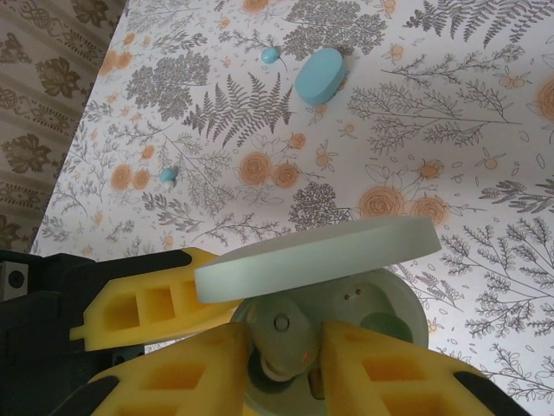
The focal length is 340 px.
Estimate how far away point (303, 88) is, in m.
0.356
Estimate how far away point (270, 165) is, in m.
0.378
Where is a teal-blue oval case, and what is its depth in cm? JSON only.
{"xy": [322, 74], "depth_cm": 34.9}
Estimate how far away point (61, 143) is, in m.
0.605
